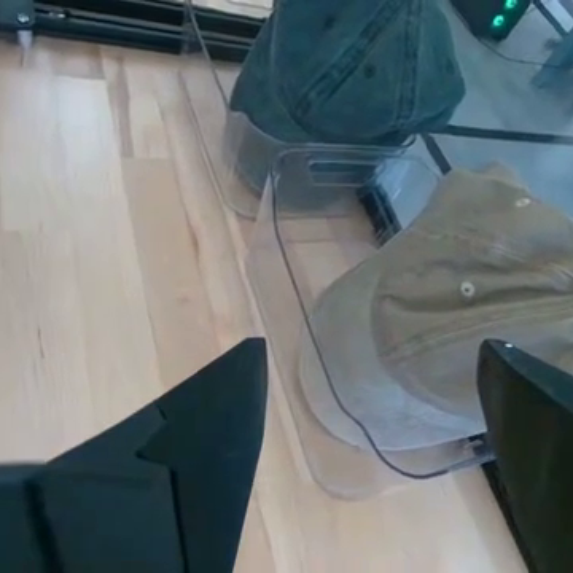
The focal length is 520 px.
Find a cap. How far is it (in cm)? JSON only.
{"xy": [350, 78], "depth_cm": 41.3}
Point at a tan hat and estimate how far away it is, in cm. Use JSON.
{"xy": [492, 271], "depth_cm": 29.6}
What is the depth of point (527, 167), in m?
2.48
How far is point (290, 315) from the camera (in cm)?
44.4
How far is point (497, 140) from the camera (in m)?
2.52
